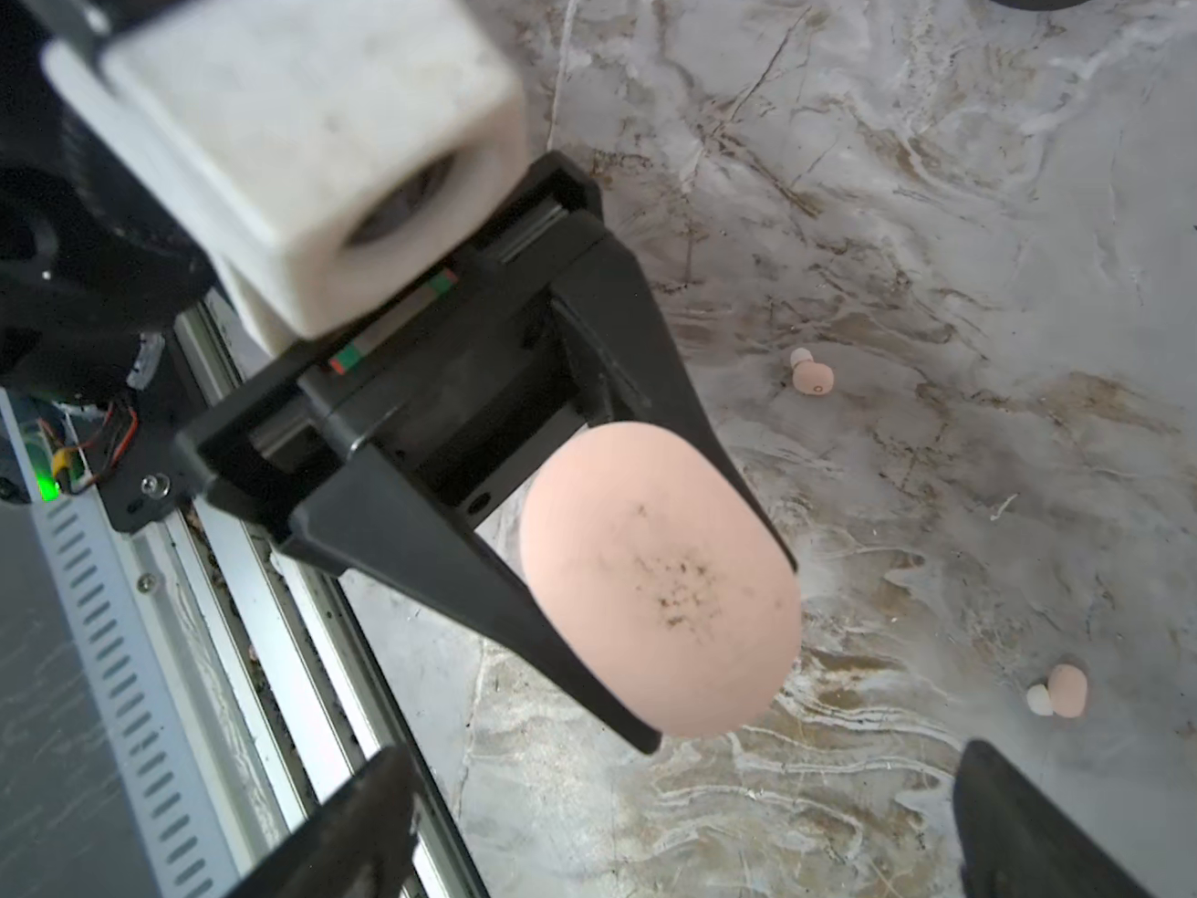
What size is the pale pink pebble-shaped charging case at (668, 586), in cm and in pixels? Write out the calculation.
True size ≈ 5.8 cm
Opposite edges: (551, 457), (771, 701)
Size in pixels = sqrt((771 - 551)^2 + (701 - 457)^2) = 329 px
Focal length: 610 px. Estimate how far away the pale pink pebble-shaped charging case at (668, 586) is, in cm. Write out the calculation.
Distance = focal length * true size / size in pixels = 610 * 5.8 / 329 = 10.8 cm
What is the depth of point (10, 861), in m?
0.315
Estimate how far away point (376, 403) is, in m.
0.119
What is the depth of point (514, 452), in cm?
16.2
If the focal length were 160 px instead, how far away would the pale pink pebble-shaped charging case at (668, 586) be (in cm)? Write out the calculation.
Distance = focal length * true size / size in pixels = 160 * 5.8 / 329 = 2.8 cm
